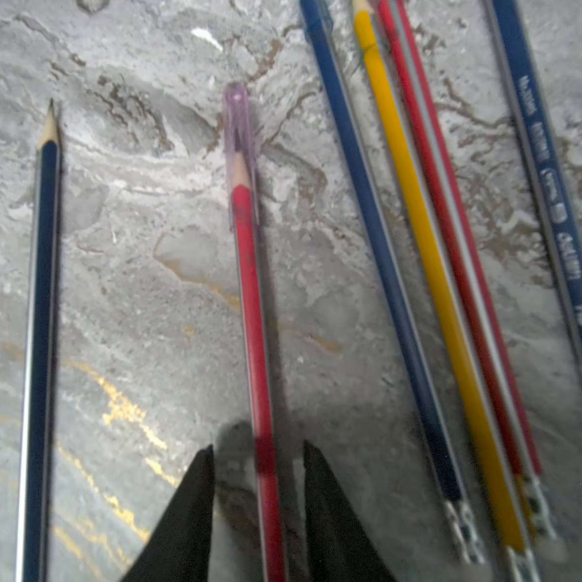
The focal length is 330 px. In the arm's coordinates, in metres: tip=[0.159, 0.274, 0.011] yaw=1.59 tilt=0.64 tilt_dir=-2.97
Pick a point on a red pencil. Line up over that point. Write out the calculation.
Red pencil: pixel (253, 301)
Spot straight below the gripper: (264, 470)
Offset right in the picture ≈ -0.004 m
Offset up in the picture ≈ 0.046 m
Picture right, in the arm's axes = (cos(yaw), sin(yaw)) = (cos(1.59), sin(1.59)) = (-0.019, 1.000)
Picture up, in the arm's axes = (-sin(yaw), cos(yaw)) = (-1.000, -0.019)
Move = offset right × picture right + offset up × picture up = -0.004 × (-0.019, 1.000) + 0.046 × (-1.000, -0.019) = (-0.046, -0.005) m
Goal = tip + move = (0.159, 0.274) + (-0.046, -0.005) = (0.113, 0.269) m
Distance to move = √((-0.046)² + (-0.005)²) = 0.046 m
Lined up before the move (within 0.02 m)? 0.046 ≥ 0.02, so no
